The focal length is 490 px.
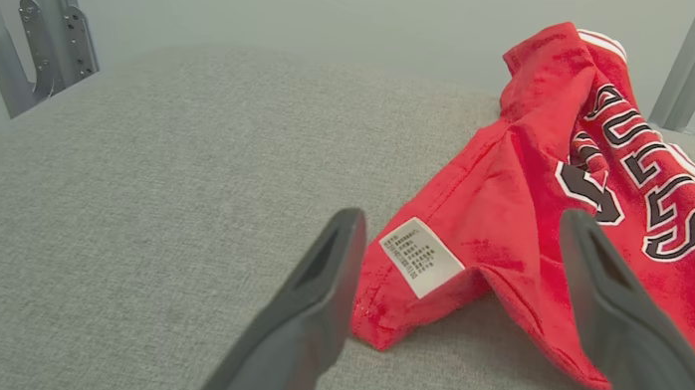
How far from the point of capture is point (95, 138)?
0.36m

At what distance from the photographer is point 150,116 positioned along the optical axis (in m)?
0.38

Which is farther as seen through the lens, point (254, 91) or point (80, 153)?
point (254, 91)

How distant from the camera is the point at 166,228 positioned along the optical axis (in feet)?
0.93

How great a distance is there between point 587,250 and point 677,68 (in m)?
0.78

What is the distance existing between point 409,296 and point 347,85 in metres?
0.27

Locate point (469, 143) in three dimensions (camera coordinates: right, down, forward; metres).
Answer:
(0.087, -0.038, 0.342)

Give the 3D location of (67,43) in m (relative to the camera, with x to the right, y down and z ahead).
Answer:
(-0.472, -0.260, 0.924)

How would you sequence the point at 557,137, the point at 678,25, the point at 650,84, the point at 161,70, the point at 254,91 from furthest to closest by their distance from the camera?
1. the point at 650,84
2. the point at 678,25
3. the point at 161,70
4. the point at 254,91
5. the point at 557,137

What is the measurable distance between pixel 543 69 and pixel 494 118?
0.06 m

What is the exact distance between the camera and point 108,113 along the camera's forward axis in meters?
0.39

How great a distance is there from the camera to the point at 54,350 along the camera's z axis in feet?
0.74

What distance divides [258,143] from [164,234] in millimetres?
97

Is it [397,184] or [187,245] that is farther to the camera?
[397,184]

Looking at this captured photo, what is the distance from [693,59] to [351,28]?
53.9 cm

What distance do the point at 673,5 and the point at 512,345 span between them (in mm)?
664

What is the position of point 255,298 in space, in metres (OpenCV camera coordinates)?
(-0.043, 0.050, 0.247)

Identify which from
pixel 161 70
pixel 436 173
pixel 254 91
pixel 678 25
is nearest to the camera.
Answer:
pixel 436 173

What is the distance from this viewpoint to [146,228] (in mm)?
284

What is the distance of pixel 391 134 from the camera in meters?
0.37

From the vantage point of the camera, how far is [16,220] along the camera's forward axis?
0.29m

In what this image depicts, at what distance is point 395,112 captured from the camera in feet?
1.31

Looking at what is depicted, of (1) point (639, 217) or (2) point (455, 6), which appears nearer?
(1) point (639, 217)
